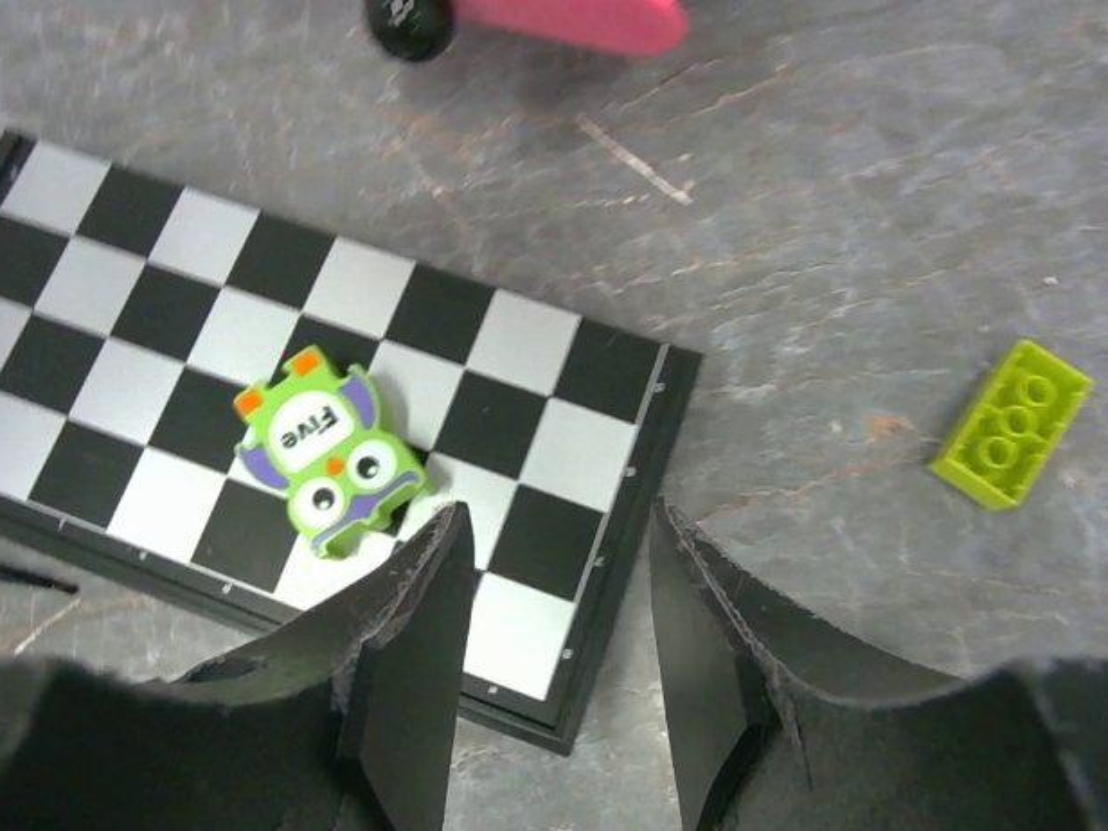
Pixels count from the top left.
How much is the width of the lime brick in m? Answer: 0.036 metres.
Let me know the length of the lime brick. (Unit: m) Answer: 0.068 metres.
Which is at less depth: the black knob or the lime brick? Answer: The black knob.
Now find how far the black knob at [421, 40] is from the lime brick at [1018, 414]. (Unit: m) Answer: 0.270 metres.
